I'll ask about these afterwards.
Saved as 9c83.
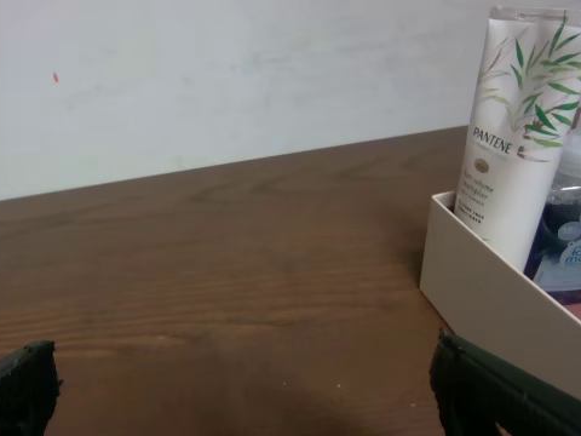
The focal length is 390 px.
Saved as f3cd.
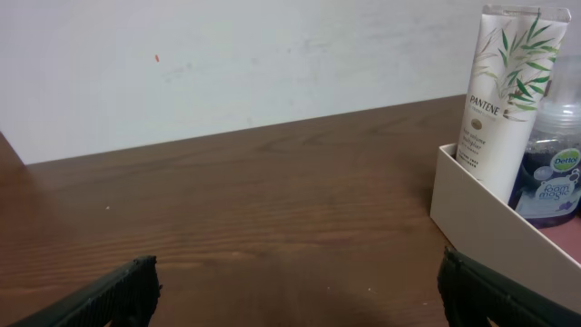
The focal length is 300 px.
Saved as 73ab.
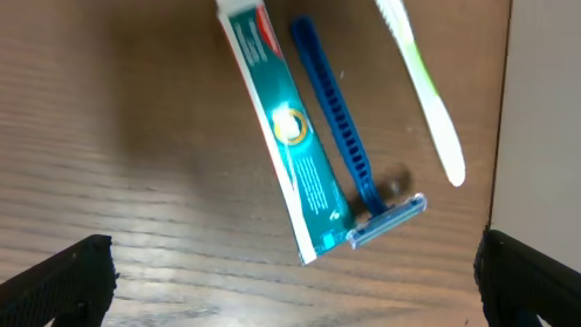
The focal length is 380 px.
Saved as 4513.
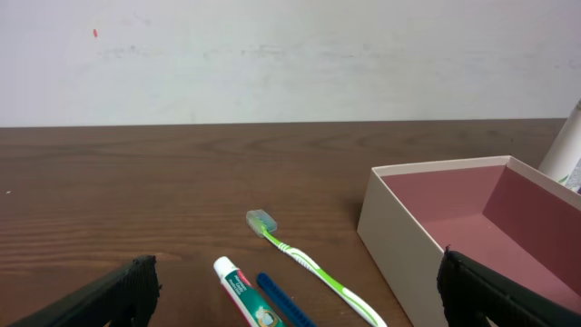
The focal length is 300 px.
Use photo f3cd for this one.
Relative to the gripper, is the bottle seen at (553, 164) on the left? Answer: No
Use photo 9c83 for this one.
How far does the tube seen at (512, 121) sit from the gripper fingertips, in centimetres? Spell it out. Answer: Twenty-two centimetres
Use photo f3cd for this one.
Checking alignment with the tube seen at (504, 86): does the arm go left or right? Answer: Right
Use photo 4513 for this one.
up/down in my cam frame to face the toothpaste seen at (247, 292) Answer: Down
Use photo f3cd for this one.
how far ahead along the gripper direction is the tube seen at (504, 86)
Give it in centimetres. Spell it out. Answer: Fifteen centimetres
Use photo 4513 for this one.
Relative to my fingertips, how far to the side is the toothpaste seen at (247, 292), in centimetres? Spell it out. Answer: Left four centimetres
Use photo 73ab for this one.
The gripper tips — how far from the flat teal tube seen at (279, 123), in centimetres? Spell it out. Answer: Eight centimetres
